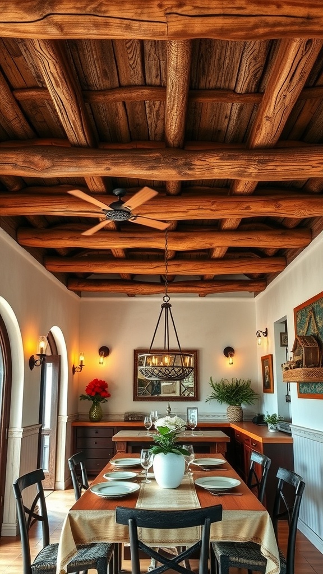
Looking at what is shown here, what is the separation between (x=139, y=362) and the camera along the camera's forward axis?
24.6ft

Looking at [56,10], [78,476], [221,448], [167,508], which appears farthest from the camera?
[78,476]

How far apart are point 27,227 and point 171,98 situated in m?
2.75

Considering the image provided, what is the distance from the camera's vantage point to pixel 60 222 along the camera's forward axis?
5.21 m

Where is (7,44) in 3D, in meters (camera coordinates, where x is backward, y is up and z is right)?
(-2.53, 1.31, -0.83)

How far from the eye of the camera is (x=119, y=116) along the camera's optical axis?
321cm

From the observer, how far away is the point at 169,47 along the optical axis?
229cm

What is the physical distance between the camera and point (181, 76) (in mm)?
2471

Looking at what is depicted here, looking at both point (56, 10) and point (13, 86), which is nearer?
point (56, 10)

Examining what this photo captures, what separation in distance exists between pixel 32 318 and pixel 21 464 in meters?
1.54

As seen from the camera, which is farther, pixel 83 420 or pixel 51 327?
pixel 83 420

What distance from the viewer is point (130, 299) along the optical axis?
781 centimetres

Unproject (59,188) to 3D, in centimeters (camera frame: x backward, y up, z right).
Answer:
(-414, 87, -90)

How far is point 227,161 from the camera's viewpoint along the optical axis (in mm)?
3201

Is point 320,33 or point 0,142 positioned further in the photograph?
point 0,142

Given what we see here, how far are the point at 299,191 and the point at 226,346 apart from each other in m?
3.99

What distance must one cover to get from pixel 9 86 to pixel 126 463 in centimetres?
289

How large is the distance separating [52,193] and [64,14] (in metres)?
2.20

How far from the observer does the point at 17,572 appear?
12.1ft

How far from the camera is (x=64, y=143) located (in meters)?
3.45

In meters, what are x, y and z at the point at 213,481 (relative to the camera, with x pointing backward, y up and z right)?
(-3.15, -1.31, 0.35)

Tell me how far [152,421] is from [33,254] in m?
2.46

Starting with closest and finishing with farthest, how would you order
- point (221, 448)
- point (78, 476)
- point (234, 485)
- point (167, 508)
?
point (167, 508) → point (234, 485) → point (221, 448) → point (78, 476)
